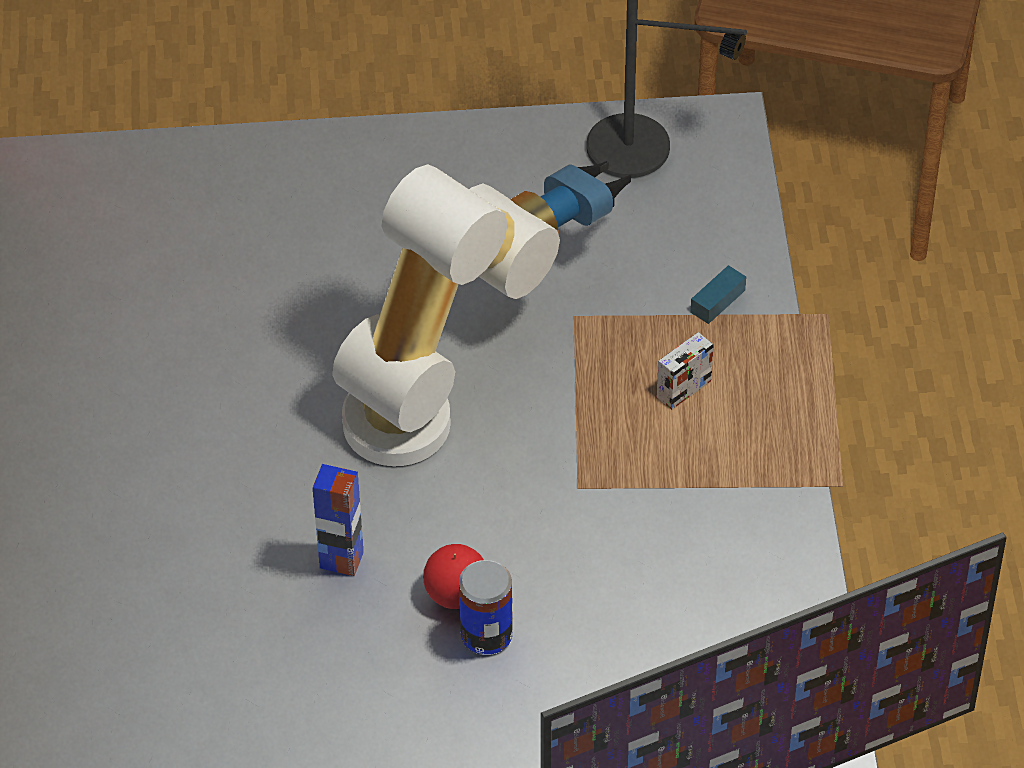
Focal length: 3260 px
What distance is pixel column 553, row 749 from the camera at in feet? 11.8
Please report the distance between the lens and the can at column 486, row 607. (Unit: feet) 13.3
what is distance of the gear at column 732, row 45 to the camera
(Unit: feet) 14.4
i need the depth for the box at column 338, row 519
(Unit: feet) 13.5
